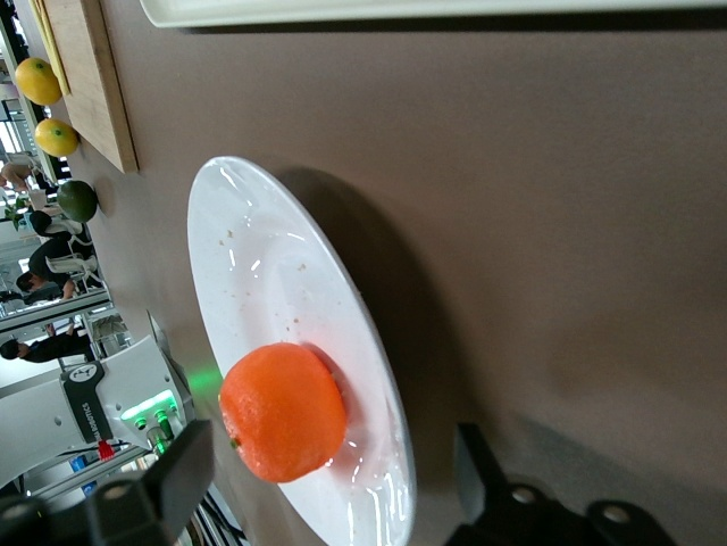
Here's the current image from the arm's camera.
Would shifting the orange at [281, 404] to the right be the way to align it with the stationary gripper? Yes or no?
yes
To bring the orange at [281, 404] over to the plate at [274, 283], does the robot need to move it down or up in the image?
up
Would the fingertips move past the orange at [281, 404] with the gripper advancing 70 millimetres? Yes or no?
yes
Horizontally, is the gripper to the left or right of the plate at [274, 283] in the frame?
right
